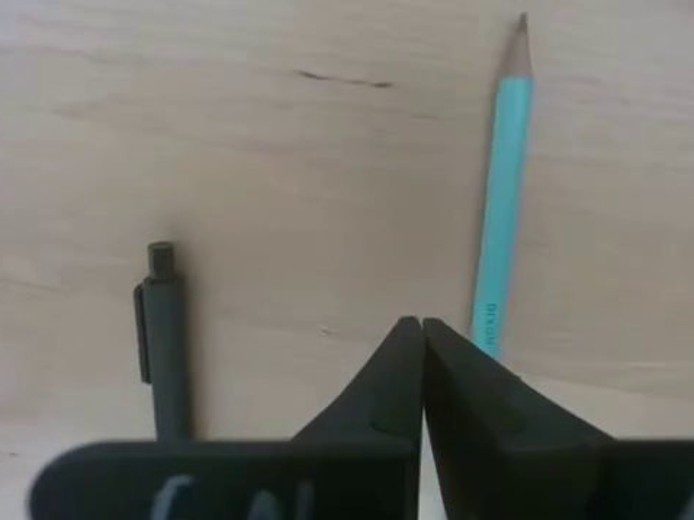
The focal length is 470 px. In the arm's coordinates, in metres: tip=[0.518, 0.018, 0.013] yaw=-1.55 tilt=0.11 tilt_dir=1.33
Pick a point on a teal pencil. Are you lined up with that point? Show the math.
Teal pencil: pixel (504, 189)
Where the gripper would land: (432, 302)
Error right in the picture: about 0.017 m
Error up in the picture: about 0.032 m
Picture right, in the arm's axes = (cos(yaw), sin(yaw)) = (cos(-1.55), sin(-1.55)) = (0.021, -1.000)
Picture up, in the arm's axes = (-sin(yaw), cos(yaw)) = (1.000, 0.021)
Move = error right * picture right + error up * picture up = 0.017 * (0.021, -1.000) + 0.032 * (1.000, 0.021) = (0.032, -0.016) m
New position = tip + move = (0.518, 0.018) + (0.032, -0.016) = (0.550, 0.002) m
Length of the move = sqrt(0.032^2 + (-0.016)^2) = 0.036 m
Lined up (within 0.02 m)? 0.036 >= 0.02, so no
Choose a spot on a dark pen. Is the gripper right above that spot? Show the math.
Dark pen: pixel (164, 342)
Where the gripper would land: (432, 302)
Error right in the picture: about -0.072 m
Error up in the picture: about -0.011 m
Picture right, in the arm's axes = (cos(yaw), sin(yaw)) = (cos(-1.55), sin(-1.55)) = (0.021, -1.000)
Picture up, in the arm's axes = (-sin(yaw), cos(yaw)) = (1.000, 0.021)
Move = error right * picture right + error up * picture up = -0.072 * (0.021, -1.000) + (-0.011) * (1.000, 0.021) = (-0.013, 0.072) m
New position = tip + move = (0.518, 0.018) + (-0.013, 0.072) = (0.505, 0.090) m
Length of the move = sqrt((-0.013)^2 + 0.072^2) = 0.073 m
Lined up (within 0.02 m)? 0.073 >= 0.02, so no
